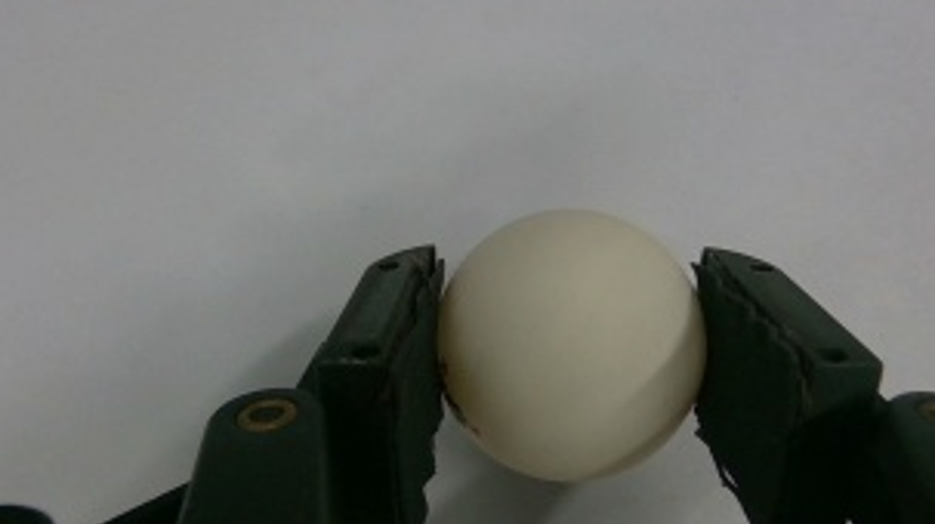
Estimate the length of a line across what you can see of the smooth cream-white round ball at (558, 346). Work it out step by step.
Physical span ≈ 3.3 cm
Endpoints: (445, 367), (700, 321)
Apparent span = √((700 − 445)² + (367 − 321)²) = 259 px
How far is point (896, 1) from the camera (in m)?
0.174
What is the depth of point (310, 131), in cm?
14.9
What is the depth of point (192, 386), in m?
0.127
